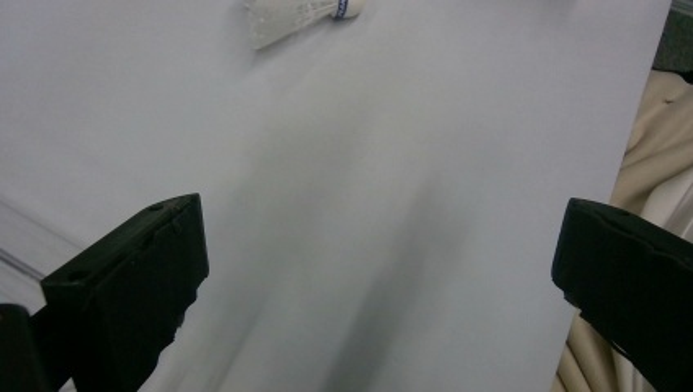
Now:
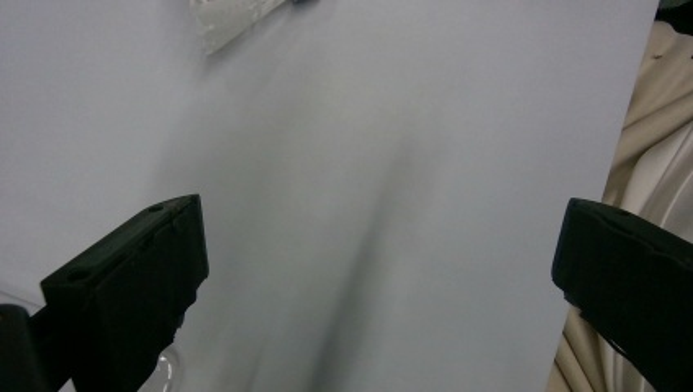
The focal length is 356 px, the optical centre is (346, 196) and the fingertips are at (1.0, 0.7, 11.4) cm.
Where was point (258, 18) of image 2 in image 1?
[301, 25]
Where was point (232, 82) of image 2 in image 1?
[272, 77]
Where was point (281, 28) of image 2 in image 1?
[320, 39]
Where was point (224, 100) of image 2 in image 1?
[262, 89]
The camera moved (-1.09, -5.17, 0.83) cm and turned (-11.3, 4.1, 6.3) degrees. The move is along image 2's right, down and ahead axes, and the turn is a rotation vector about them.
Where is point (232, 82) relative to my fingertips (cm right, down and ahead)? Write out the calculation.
Match in image 1: (272, 77)
Lens distortion: small
Corrected for the turn = (272, 77) rotated by (11.3, -4.1, -6.3) degrees = (219, 1)
Disparity in y = 1 - 82 = -81 px
Pixels from centre = 1 - 196 = -195 px
Depth = (focal length × move down - pixels from centre × move ahead) / disparity = (356 × (-5.17) - (-195) × 0.83) / (-81) = (-1840.52 - (-161.85)) / (-81) = -1678.67 / (-81) = 20.7 cm
Right of the camera = (x - centre x) × depth / focal length = (232 - 346) × 20.7 / 356 = -6.6 cm
Down from the camera = (y - centre y) × depth / focal length = (82 - 196) × 20.7 / 356 = -6.6 cm
Offset = (right, down, depth) - fingertips = (-6.6, -6.6, 20.7) - (1.0, 0.7, 11.4) = (-7.6, -7.3, 9.3) cm
Between the fingers? no
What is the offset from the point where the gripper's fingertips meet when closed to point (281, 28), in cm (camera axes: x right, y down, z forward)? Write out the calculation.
Match in image 1: (320, 39)
Lens distortion: small
Corrected for the turn = (320, 39) rotated by (11.3, -4.1, -6.3) degrees = (266, -50)
Disparity in y = -50 - 28 = -78 px
Pixels from centre = -50 - 196 = -246 px
Depth = (focal length × move down - pixels from centre × move ahead) / disparity = (356 × (-5.17) - (-246) × 0.83) / (-78) = (-1840.52 - (-204.18)) / (-78) = -1636.34 / (-78) = 21.0 cm
Right of the camera = (x - centre x) × depth / focal length = (281 - 346) × 21.0 / 356 = -3.8 cm
Down from the camera = (y - centre y) × depth / focal length = (28 - 196) × 21.0 / 356 = -9.9 cm
Offset = (right, down, depth) - fingertips = (-3.8, -9.9, 21.0) - (1.0, 0.7, 11.4) = (-4.8, -10.6, 9.6) cm
Between the fingers? no
